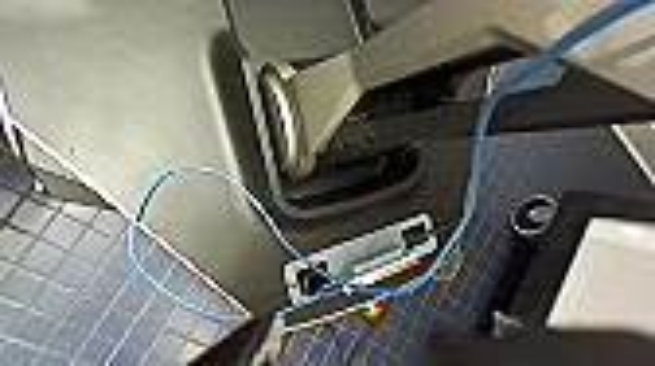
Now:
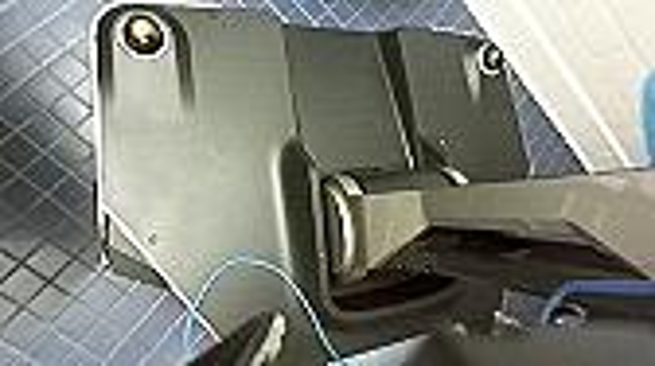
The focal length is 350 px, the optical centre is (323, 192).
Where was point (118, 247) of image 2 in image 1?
[42, 165]
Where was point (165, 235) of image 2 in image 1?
[89, 147]
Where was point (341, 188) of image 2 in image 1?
[276, 74]
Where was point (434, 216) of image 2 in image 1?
[365, 77]
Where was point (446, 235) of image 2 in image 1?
[384, 103]
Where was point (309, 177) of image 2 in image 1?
[243, 67]
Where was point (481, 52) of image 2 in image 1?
out of view
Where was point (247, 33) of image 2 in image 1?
out of view
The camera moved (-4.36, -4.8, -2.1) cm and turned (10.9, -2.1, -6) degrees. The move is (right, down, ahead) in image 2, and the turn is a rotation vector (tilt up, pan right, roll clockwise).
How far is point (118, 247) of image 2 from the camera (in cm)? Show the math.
Same point in image 1: (42, 165)
Lens distortion: small
Corrected for the turn = (42, 165) rotated by (-10.9, 2.1, 6) degrees = (64, 204)
Disparity in x = 64 - 118 = -54 px
Pixels from centre = 64 - 323 = -259 px
Depth = (focal length · move right - pixels from centre · move ahead) / disparity = (350 · (-4.36) - (-259) · (-2.1)) / (-54) = (-1526 - 543.9) / (-54) = -2069.9 / (-54) = 38.3 cm
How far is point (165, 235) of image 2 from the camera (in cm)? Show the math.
Same point in image 1: (89, 147)
Lens distortion: small
Corrected for the turn = (89, 147) rotated by (-10.9, 2.1, 6) degrees = (112, 191)
Disparity in x = 112 - 165 = -53 px
Pixels from centre = 112 - 323 = -211 px
Depth = (focal length · move right - pixels from centre · move ahead) / disparity = (350 · (-4.36) - (-211) · (-2.1)) / (-53) = (-1526 - 443.1) / (-53) = -1969.1 / (-53) = 37.2 cm
